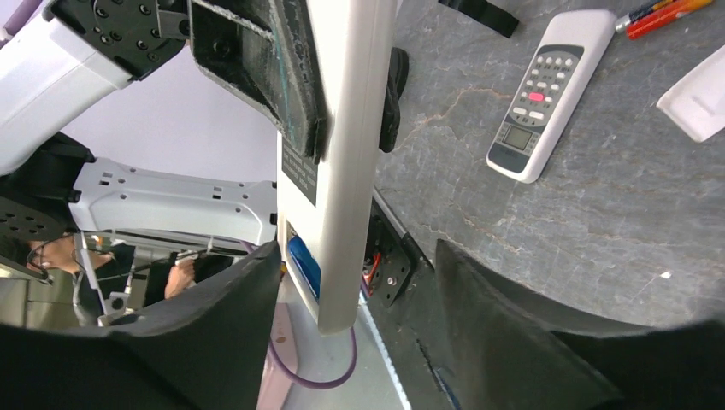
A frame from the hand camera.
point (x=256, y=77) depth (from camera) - 5.0in.
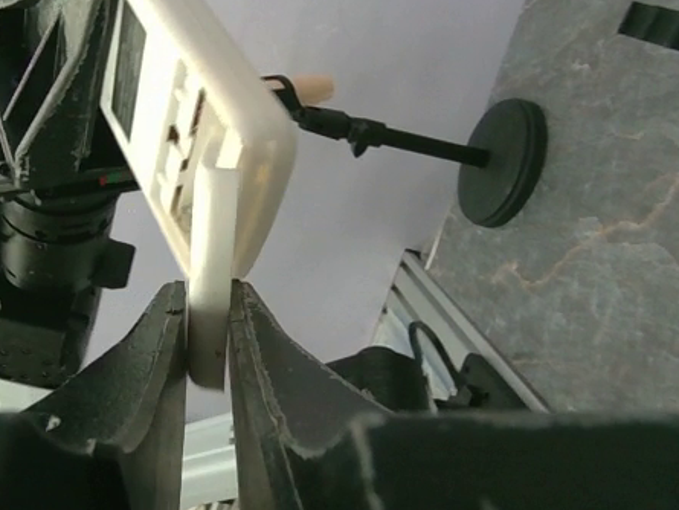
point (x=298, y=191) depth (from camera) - 28.6in.
